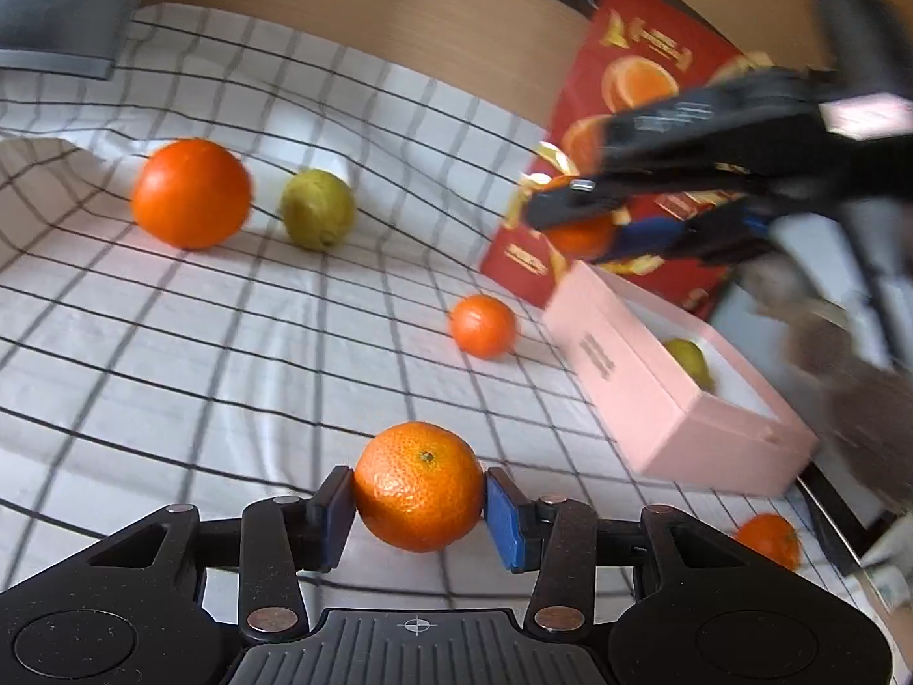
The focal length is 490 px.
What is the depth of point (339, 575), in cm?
14.8
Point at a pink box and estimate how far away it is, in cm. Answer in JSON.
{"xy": [662, 400], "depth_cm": 26.9}
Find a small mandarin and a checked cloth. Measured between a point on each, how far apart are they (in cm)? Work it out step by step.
Small mandarin: pixel (483, 326), depth ≈ 30.3 cm
Checked cloth: pixel (89, 354), depth ≈ 17.7 cm
Gap in the image plane ≈ 18.5 cm
Depth gap = 30.3 - 17.7 = 12.6 cm
Distance = sqrt(gap in the image plane^2 + depth gap^2) = sqrt(18.5^2 + 12.6^2) = 22.4 cm
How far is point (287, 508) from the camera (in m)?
0.099
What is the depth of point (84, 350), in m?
0.177
